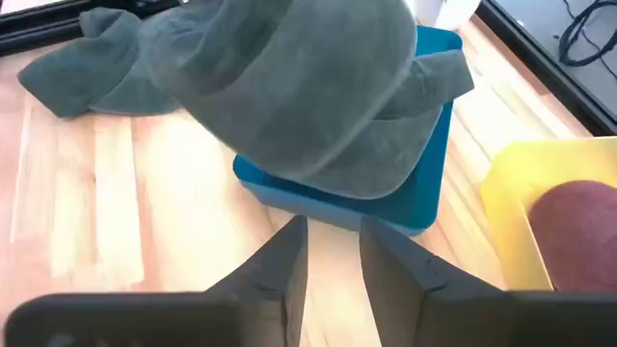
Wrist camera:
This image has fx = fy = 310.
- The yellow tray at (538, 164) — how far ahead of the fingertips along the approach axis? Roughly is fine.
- ~20cm
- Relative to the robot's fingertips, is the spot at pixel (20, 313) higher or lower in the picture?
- lower
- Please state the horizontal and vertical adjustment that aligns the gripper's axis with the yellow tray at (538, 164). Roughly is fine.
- 22cm to the right; 4cm down
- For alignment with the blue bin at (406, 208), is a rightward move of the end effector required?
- yes
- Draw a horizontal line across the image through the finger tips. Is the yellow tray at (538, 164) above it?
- yes
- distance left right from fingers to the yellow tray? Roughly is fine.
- 22cm to the right
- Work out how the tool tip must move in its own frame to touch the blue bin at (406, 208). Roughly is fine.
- 9cm to the right; 9cm down; 19cm forward
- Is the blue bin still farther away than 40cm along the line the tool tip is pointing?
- no
